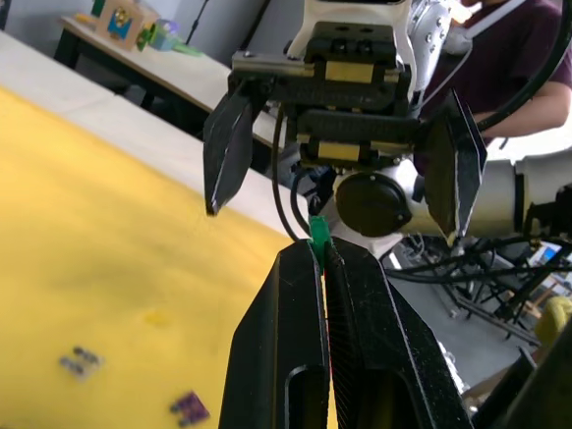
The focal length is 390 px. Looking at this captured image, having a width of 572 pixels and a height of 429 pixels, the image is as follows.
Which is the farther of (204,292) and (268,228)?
(268,228)

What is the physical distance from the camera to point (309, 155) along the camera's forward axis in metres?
0.177

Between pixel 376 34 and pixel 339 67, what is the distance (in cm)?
2.3

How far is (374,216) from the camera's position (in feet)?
0.921

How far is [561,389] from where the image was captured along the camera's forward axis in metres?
0.238

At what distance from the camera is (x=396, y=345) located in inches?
2.39

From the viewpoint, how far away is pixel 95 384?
20.1cm

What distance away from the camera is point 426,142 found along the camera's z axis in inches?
6.29

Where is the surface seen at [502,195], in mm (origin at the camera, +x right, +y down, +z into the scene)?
(161, -14, 284)

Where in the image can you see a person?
[517,56]

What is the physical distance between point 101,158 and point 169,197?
0.087 meters

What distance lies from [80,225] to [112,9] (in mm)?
1045

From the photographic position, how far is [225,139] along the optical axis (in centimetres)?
14.0

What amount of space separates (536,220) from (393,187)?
0.379 feet

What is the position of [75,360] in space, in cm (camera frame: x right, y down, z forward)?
(-11.6, 8.1, 20.5)

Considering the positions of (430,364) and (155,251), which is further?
(155,251)

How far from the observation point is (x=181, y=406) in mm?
216

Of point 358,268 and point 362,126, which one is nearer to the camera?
point 358,268
